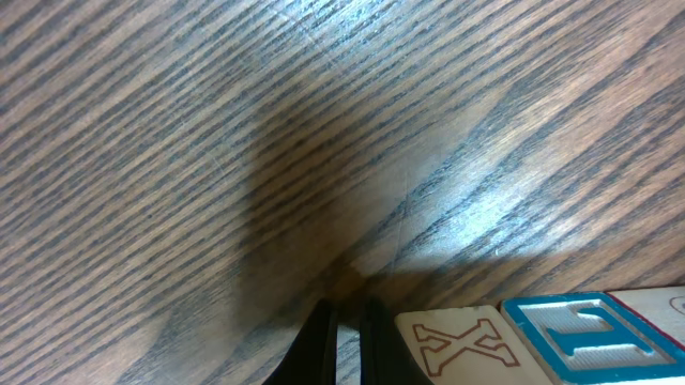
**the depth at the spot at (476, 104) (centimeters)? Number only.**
8.1

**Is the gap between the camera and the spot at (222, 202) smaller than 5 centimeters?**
No.

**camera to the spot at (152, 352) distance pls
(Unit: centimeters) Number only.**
9.9

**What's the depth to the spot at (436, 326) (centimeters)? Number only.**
9.0

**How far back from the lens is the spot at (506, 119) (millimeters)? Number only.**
82

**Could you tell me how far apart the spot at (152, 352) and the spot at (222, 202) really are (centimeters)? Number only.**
5.2

